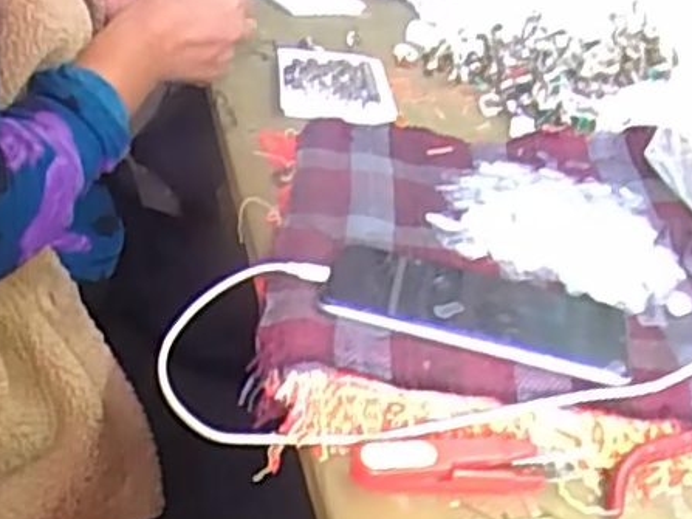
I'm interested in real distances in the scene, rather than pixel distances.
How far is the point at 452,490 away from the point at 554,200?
0.922ft

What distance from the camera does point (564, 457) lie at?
44.8 centimetres

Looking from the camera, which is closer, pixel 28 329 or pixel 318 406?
pixel 318 406

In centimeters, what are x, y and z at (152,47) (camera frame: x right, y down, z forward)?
(-14.3, -15.7, 70.2)

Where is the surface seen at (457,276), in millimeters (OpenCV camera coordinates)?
(63, 10, 546)

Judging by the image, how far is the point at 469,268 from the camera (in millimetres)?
561

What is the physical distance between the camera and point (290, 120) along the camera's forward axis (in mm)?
752

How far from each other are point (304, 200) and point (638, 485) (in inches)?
10.48

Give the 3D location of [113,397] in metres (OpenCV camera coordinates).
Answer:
(-0.164, 0.097, 0.675)

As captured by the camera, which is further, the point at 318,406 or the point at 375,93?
the point at 375,93

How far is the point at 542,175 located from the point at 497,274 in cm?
15.7

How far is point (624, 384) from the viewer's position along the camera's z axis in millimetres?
483

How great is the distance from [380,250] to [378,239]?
0.58 inches

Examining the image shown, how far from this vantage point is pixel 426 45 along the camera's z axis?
3.049 ft

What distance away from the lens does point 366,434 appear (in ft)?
1.462

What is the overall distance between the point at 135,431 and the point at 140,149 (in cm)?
109.6

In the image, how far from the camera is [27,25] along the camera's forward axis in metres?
0.568

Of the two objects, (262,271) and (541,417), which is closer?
(541,417)

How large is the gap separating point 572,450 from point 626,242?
0.201 meters

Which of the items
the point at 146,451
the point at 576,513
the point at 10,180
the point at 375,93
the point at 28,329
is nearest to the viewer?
the point at 576,513

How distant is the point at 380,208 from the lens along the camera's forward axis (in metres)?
0.608

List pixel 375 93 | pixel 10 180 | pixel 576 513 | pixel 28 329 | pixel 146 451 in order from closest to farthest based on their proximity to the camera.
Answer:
pixel 576 513, pixel 10 180, pixel 28 329, pixel 146 451, pixel 375 93

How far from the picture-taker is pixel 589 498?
1.438ft
